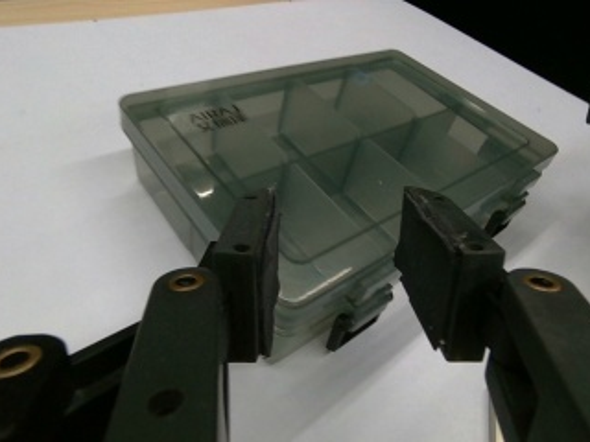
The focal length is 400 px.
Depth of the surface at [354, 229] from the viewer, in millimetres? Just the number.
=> 157
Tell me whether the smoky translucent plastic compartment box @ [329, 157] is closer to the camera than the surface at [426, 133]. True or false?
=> True
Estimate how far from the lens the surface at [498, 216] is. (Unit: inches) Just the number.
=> 8.3
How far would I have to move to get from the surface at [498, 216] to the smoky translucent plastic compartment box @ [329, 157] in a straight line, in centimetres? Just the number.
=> 9.9
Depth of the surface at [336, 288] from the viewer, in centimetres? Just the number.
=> 13.7
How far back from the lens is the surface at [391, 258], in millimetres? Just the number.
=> 151
